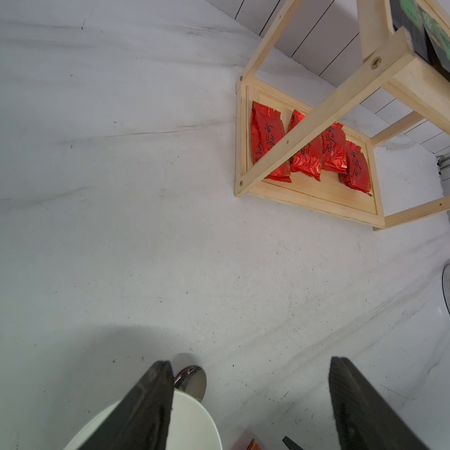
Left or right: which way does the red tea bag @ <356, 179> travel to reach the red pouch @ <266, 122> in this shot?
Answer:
left
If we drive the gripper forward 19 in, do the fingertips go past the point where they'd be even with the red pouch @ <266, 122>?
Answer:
yes
